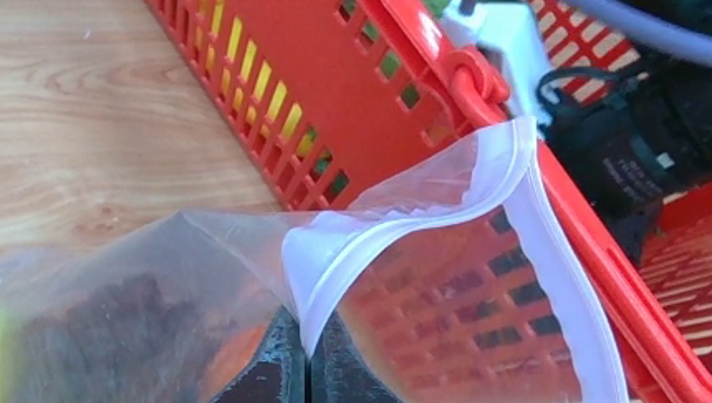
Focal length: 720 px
The surface at (620, 279) lies at a distance from the basket wall at (262, 50) of about 222 millimeters.
Along the camera's viewing axis, the surface at (649, 9) is 298 millimeters out.
The depth of the basket wall at (262, 50) is 380 millimeters.
Seen from the camera, the surface at (620, 279) lies at a depth of 239 millimeters.
